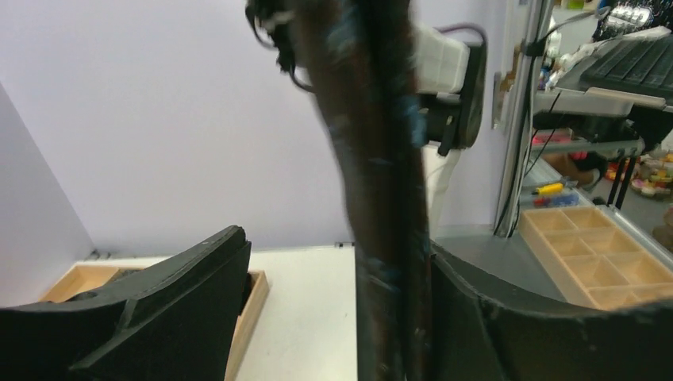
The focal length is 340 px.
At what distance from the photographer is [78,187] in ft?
2.69

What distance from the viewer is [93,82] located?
0.68 meters

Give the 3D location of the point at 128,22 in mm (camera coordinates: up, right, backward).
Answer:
(317, -378, -624)

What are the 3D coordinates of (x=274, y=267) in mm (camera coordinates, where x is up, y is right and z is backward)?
(-160, -132, -760)

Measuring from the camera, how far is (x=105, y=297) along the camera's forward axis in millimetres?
73

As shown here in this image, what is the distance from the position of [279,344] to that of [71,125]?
645mm

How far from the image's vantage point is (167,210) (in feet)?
2.75

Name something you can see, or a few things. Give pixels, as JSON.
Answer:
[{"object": "tie", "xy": [381, 198]}]

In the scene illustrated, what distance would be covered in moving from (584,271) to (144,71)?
3.012ft

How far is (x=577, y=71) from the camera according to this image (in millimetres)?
483

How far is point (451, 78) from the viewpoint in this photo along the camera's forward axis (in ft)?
1.24

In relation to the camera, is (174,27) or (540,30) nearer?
(540,30)

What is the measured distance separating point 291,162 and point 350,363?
16.27 inches

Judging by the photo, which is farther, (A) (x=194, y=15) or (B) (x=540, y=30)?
(A) (x=194, y=15)

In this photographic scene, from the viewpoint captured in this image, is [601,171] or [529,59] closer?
[529,59]

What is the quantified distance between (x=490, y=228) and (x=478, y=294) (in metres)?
0.81

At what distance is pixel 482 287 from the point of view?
0.08 meters

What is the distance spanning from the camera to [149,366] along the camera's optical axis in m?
0.07
